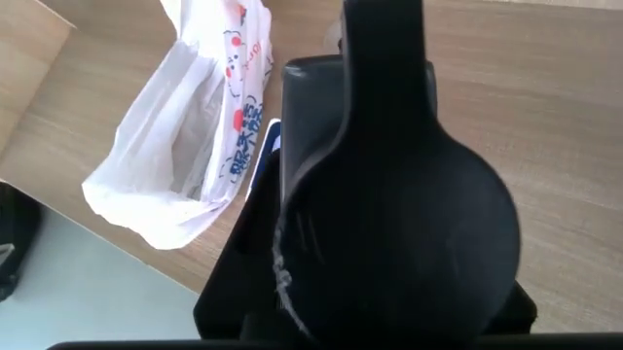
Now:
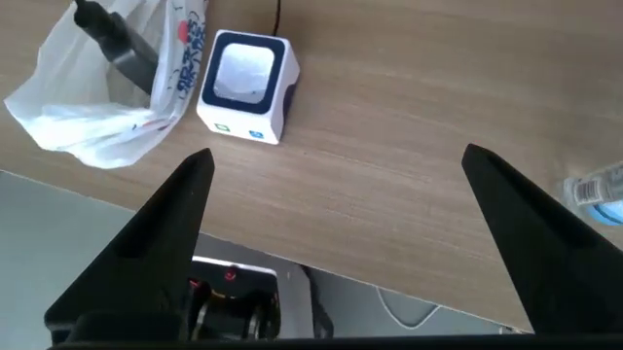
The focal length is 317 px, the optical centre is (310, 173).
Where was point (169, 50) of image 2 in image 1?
[223, 141]
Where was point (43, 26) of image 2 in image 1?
[129, 94]
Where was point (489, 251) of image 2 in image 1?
out of view
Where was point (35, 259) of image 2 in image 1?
[121, 267]
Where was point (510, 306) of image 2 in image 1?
out of view
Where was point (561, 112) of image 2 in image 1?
out of view
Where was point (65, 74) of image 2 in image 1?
[137, 149]
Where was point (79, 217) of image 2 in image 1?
hidden
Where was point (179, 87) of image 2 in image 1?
[232, 171]
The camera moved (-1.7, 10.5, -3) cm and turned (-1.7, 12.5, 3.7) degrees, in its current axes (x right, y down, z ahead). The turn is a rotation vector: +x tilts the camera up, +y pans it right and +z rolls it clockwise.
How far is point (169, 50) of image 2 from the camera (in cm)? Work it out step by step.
In image 1: (223, 141)
Lens distortion: small
With the camera's turn undone = (223, 141) rotated by (1.7, -12.5, -3.7) degrees = (140, 137)
Shift in y = 137 - 50 = 87 px
Pixels from centre = 137 - 173 = -36 px
Depth = (focal length * move down - pixels from centre * move ahead) / shift = (317 * 10.5 - (-36) * (-3)) / 87 = (3328.5 - 108) / 87 = 3220.5 / 87 = 37.0 cm
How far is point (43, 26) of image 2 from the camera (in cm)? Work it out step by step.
In image 1: (129, 94)
Lens distortion: small
With the camera's turn undone = (129, 94) rotated by (1.7, -12.5, -3.7) degrees = (14, 86)
Shift in y = 86 - 26 = 60 px
Pixels from centre = 86 - 173 = -87 px
Depth = (focal length * move down - pixels from centre * move ahead) / shift = (317 * 10.5 - (-87) * (-3)) / 60 = (3328.5 - 261) / 60 = 3067.5 / 60 = 51.1 cm
